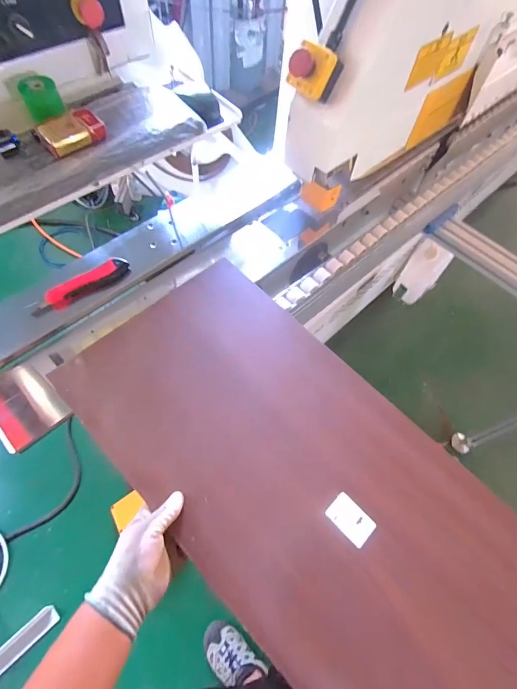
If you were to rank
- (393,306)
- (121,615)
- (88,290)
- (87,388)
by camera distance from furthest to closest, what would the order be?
(393,306) > (88,290) > (87,388) > (121,615)

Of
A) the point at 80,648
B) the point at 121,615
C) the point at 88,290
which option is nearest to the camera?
the point at 80,648

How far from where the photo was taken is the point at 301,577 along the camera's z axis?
0.48m

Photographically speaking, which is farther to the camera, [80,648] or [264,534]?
[264,534]

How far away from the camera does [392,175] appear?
94.4 centimetres

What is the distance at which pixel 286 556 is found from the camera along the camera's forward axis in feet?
1.60

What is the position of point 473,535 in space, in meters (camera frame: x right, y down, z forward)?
(0.305, 0.270, 0.521)

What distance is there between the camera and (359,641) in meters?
0.45

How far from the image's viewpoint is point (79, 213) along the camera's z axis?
194.4 centimetres

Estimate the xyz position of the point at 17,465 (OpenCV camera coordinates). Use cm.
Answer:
(-94.7, 47.4, 144.5)

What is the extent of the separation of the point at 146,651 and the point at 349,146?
1638 millimetres

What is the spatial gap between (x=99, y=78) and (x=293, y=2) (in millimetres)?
699

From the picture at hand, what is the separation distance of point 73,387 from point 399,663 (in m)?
0.56

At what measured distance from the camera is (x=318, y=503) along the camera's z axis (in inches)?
20.25

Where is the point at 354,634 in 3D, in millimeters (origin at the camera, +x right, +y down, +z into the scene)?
(116, 354, 448)

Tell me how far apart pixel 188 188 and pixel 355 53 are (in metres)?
1.61

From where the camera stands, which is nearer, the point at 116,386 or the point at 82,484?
the point at 116,386

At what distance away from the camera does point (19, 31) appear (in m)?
0.59

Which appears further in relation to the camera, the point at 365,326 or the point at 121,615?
the point at 365,326

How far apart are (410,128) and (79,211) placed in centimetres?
171.4

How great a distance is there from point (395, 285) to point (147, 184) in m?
1.40

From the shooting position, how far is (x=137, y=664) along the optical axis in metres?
1.22

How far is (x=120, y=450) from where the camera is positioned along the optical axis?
20.74 inches
